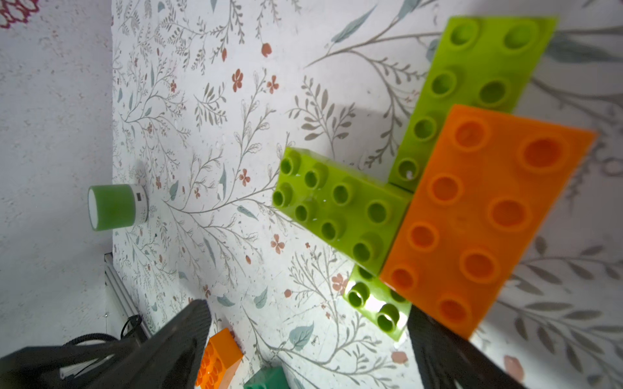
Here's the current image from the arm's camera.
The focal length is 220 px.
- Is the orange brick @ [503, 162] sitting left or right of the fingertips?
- right
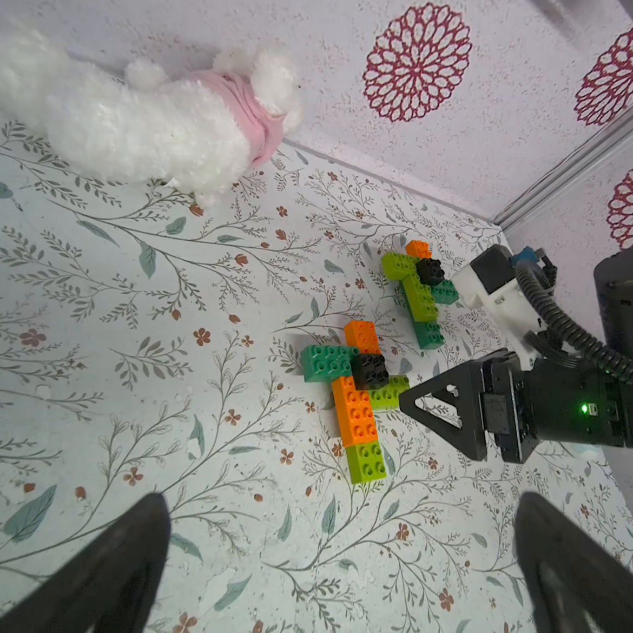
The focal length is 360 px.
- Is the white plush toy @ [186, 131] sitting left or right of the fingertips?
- left
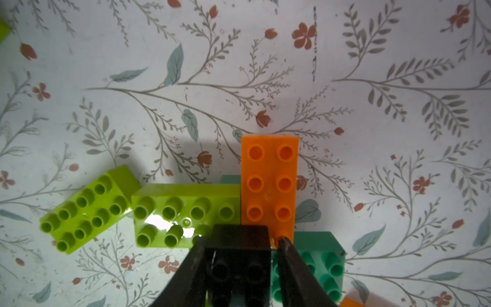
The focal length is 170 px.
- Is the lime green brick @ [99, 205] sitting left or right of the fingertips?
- left
